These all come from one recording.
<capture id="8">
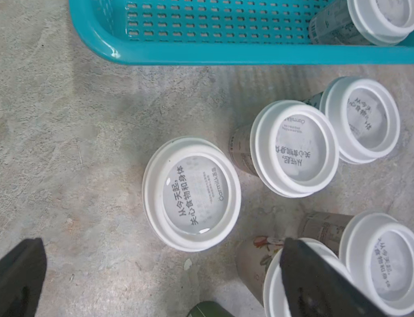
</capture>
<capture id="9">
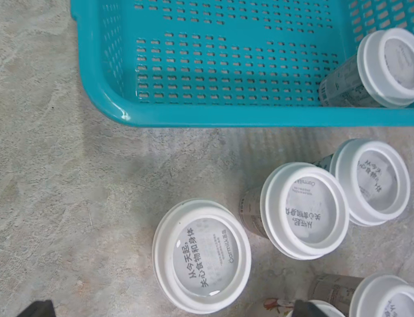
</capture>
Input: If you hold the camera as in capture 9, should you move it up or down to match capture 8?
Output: down
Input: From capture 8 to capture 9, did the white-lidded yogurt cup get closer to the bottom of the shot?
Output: yes
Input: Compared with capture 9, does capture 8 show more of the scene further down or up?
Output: down
